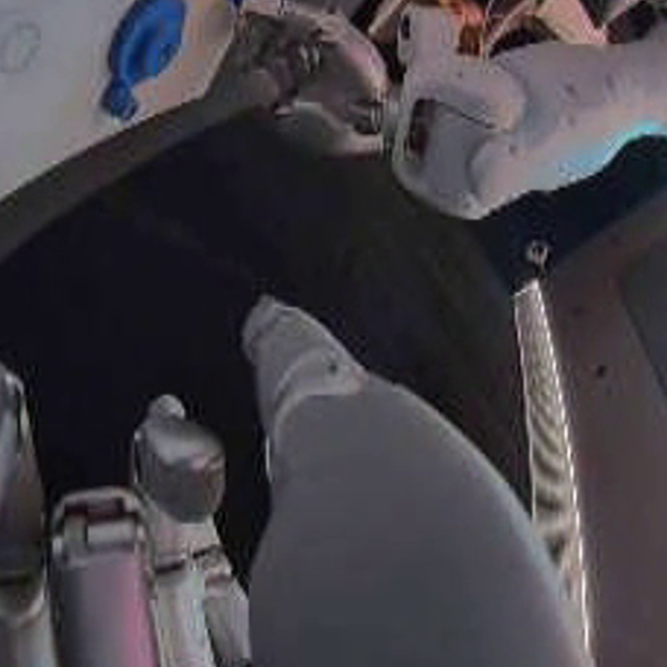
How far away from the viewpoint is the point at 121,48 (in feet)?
0.68

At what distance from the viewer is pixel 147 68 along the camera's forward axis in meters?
0.23

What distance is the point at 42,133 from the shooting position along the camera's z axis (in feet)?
0.65

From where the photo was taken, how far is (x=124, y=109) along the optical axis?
0.791 feet

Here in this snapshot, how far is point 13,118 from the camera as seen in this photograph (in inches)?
6.52
